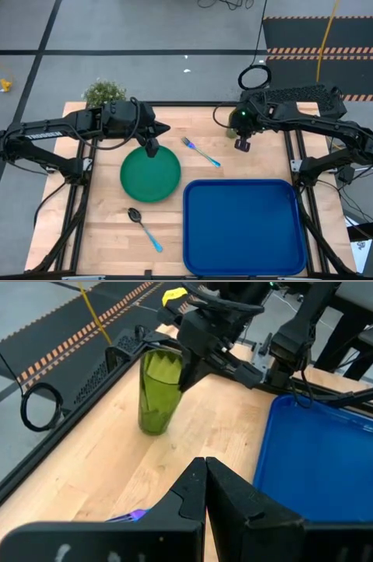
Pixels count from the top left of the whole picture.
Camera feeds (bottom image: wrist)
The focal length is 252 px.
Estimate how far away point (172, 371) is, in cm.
46.0
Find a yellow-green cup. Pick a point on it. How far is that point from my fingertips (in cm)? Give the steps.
Where the fingertips would meet: at (205, 468), depth ≈ 11.0 cm
Yellow-green cup: at (159, 390), depth ≈ 41.3 cm
Forward = object depth - fingertip depth = 41.3 - 11.0 = 30.3 cm
Right of the fingertips ≈ -4.7 cm
Down from the fingertips ≈ -7.4 cm
Straight-line distance = sqrt(forward^2 + right^2 + down^2) = sqrt(30.3^2 + (-4.7)^2 + (-7.4)^2) = 31.5 cm
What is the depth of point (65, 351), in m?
1.991
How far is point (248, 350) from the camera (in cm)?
73.8
